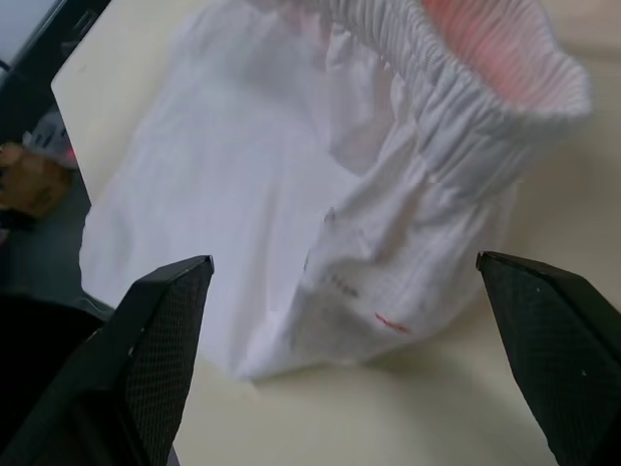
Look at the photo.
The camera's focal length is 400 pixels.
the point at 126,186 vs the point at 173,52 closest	the point at 126,186
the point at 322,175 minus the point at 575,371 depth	5 inches
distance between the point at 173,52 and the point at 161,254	8 inches
